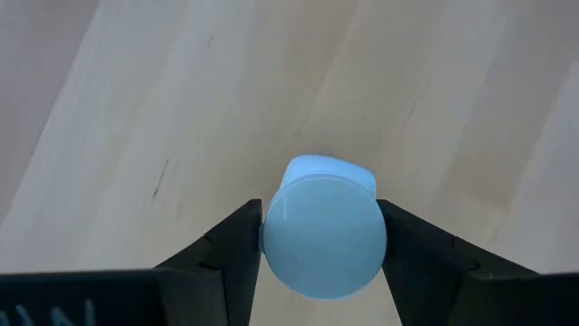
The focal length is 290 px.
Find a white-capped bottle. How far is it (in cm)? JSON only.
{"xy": [323, 225], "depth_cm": 9.3}
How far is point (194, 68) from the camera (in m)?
0.176
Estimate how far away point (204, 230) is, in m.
0.178
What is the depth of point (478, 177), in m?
0.185
